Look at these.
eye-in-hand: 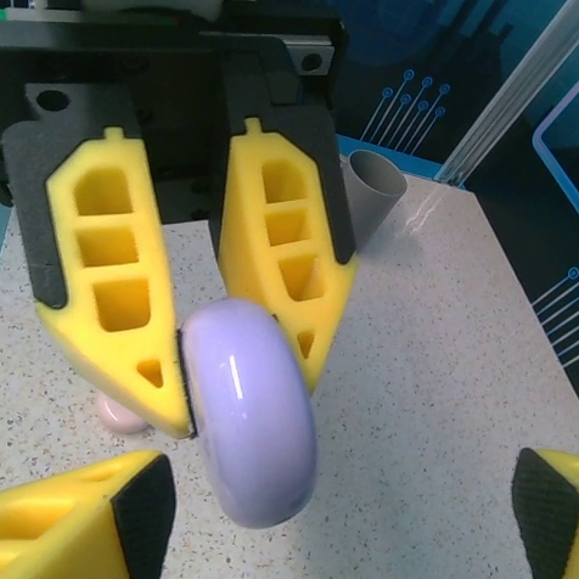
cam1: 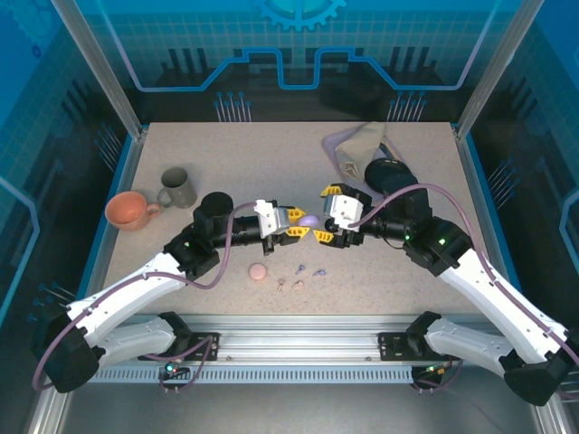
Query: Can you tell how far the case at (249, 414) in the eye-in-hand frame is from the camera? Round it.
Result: Approximately 8 centimeters.
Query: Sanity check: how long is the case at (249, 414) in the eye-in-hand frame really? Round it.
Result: Approximately 5 centimeters.
